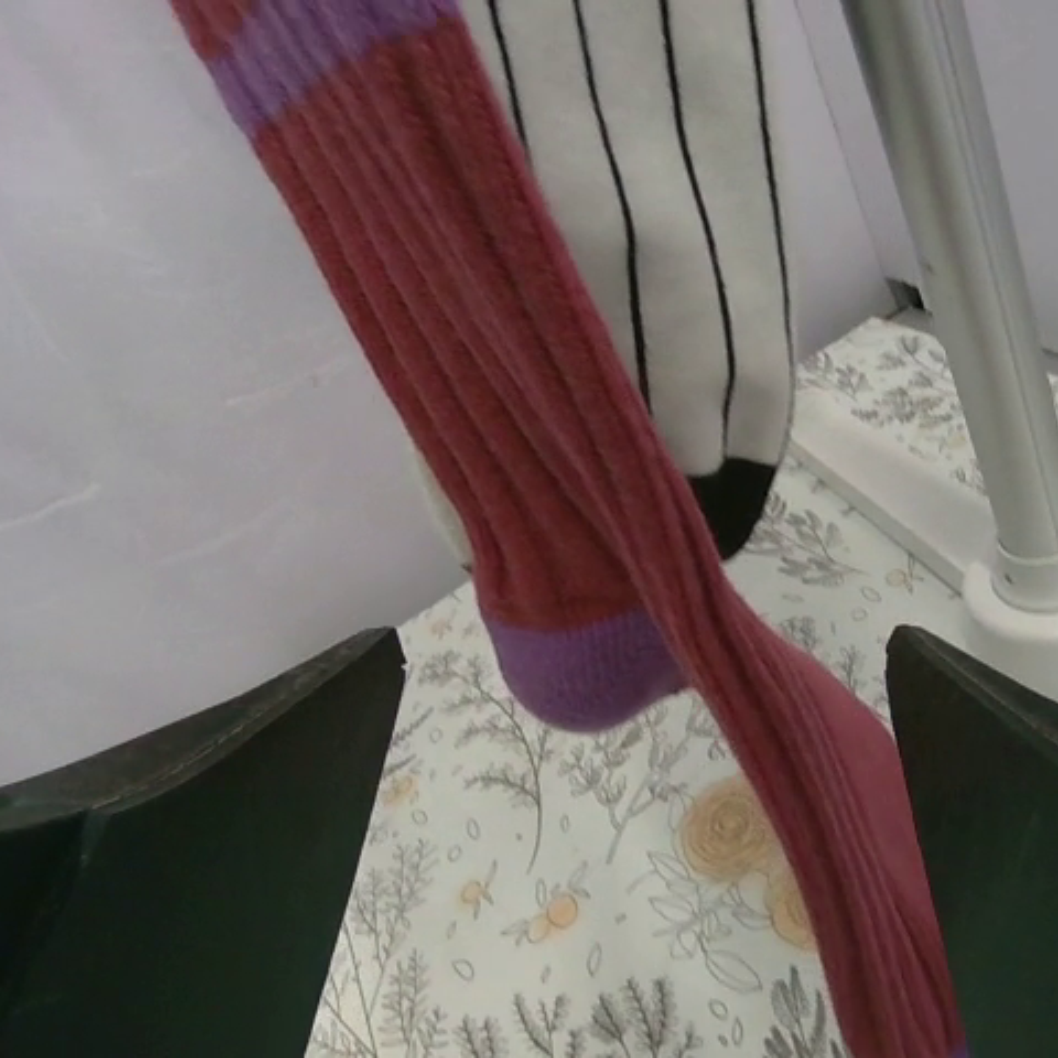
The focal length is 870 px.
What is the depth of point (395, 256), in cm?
11.6
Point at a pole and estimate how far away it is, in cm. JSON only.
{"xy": [915, 42], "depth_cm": 18.1}
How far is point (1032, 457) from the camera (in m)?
0.241
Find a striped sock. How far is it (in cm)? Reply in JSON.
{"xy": [366, 109], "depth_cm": 10.9}
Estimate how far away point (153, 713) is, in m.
0.484
